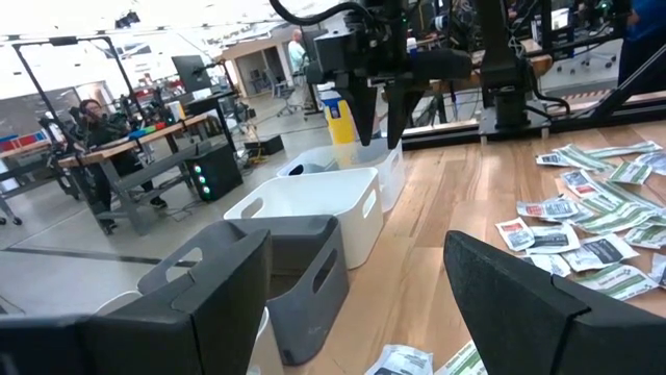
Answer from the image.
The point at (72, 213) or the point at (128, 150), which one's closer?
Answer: The point at (128, 150)
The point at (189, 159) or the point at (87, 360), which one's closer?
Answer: The point at (87, 360)
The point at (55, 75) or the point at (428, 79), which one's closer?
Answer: The point at (428, 79)
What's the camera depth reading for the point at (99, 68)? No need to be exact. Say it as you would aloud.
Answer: Three hundred seventy-four centimetres
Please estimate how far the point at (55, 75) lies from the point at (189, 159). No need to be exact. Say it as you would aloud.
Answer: One hundred sixty-eight centimetres
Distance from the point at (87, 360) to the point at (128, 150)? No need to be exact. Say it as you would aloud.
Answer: Three hundred sixty-seven centimetres
